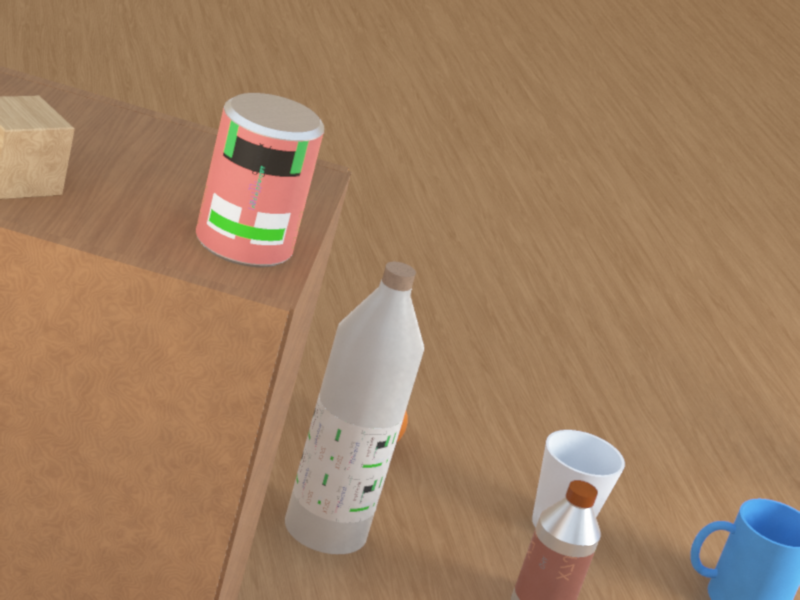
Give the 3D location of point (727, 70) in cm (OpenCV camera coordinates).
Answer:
(67.4, -47.2, 366.9)

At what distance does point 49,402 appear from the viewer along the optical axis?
1.319 meters

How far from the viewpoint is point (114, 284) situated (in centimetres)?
127.0

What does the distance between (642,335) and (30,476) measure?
127.4 cm

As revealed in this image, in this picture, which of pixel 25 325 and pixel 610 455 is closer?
pixel 25 325

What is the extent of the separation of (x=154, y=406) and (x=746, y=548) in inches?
31.88

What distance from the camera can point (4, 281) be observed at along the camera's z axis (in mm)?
1280

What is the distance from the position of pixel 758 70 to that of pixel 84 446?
104.54 inches

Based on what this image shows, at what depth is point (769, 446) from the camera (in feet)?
7.451

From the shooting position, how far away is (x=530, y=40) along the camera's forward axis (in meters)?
3.506

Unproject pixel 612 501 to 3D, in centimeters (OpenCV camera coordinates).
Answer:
(24.5, 23.2, 205.4)

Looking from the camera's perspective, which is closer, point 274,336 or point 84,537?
point 274,336

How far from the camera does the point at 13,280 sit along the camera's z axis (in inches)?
50.34

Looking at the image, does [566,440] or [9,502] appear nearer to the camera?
[9,502]

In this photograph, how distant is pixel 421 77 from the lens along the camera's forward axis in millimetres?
3155

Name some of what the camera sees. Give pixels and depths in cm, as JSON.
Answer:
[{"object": "cup", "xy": [576, 463], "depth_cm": 198.4}]

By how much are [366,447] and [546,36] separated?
1.940m

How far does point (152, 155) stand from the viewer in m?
1.436
